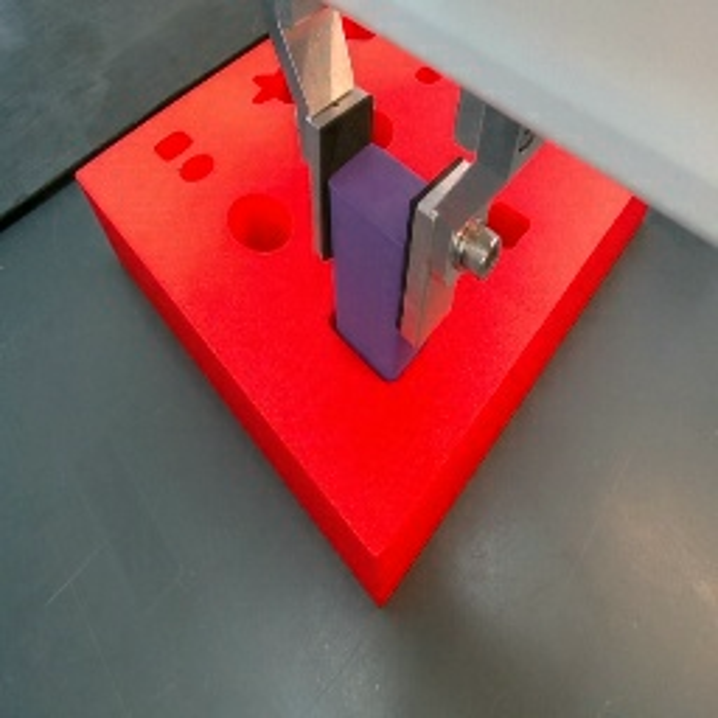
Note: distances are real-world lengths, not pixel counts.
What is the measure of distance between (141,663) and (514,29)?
0.650ft

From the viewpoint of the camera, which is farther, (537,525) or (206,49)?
(206,49)

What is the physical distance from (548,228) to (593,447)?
0.075 meters

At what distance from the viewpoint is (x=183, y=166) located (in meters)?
0.233

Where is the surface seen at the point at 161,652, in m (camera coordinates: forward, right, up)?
(0.174, -0.075, -0.087)

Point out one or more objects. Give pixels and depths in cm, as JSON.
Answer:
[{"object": "bar", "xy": [374, 259], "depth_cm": 13.7}]

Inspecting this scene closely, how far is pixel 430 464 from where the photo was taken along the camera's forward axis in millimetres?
146

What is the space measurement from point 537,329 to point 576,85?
0.114 metres

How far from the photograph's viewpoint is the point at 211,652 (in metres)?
0.172

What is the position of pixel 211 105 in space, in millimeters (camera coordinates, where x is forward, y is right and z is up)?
(257, -82, 114)

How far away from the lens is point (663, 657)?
0.513ft

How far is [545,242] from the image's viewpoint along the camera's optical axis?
0.185m

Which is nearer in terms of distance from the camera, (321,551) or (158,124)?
(321,551)

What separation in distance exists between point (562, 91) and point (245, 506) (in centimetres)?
17.5

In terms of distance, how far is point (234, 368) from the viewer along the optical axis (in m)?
0.171

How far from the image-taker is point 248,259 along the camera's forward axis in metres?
0.197

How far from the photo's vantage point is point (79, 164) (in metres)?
0.327

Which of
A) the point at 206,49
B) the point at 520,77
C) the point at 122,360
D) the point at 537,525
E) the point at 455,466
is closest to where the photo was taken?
the point at 520,77
